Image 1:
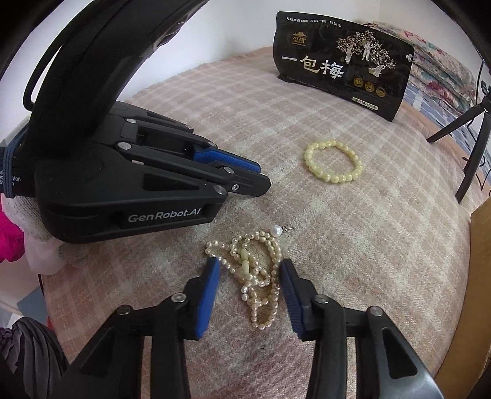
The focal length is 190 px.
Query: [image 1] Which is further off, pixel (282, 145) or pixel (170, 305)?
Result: pixel (282, 145)
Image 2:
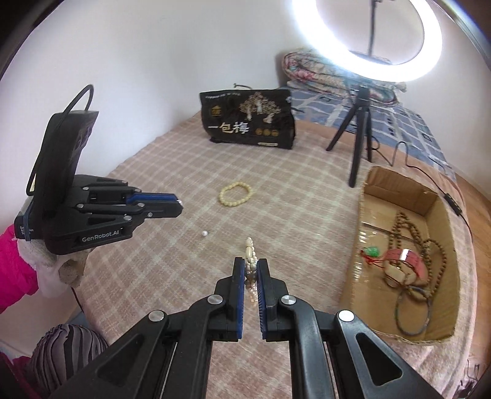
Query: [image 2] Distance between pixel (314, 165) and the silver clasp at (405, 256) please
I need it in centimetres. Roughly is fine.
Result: 28 centimetres
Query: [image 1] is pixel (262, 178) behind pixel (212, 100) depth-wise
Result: nope
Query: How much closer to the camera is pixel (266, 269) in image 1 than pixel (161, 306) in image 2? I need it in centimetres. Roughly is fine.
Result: 10 centimetres
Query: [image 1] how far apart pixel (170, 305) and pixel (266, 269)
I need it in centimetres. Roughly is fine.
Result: 7 centimetres
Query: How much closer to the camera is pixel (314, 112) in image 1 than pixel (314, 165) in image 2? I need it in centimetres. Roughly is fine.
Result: 17 centimetres
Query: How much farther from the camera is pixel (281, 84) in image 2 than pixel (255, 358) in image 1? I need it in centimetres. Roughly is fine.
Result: 96 centimetres
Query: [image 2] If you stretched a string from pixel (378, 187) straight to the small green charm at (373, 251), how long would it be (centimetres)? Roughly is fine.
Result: 13 centimetres
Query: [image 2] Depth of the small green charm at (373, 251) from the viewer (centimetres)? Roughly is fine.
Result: 23 centimetres
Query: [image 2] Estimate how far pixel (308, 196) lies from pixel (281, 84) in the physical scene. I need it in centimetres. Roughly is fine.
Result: 112 centimetres
